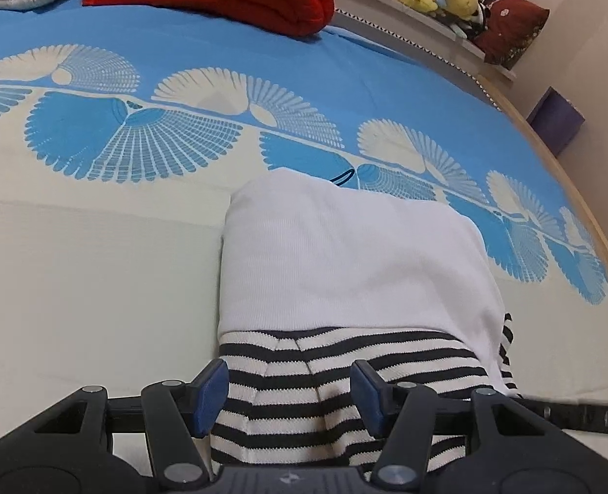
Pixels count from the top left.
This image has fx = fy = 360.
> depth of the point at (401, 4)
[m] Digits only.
1.142
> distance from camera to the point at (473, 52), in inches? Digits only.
50.5
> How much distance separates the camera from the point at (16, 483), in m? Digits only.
0.040
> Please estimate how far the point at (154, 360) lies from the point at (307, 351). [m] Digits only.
0.116
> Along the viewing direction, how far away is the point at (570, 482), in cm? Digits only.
4.3
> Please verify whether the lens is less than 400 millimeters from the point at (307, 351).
Yes
